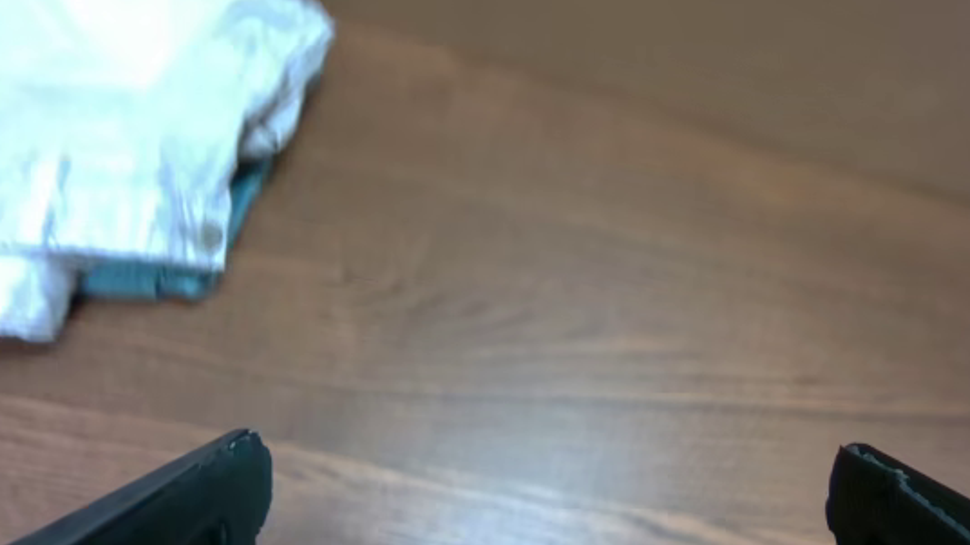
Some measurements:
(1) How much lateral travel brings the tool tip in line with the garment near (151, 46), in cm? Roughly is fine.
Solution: 24cm left
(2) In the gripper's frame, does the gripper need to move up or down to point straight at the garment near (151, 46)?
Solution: up
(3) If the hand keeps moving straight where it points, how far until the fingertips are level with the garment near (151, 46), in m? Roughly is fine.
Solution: 0.29m
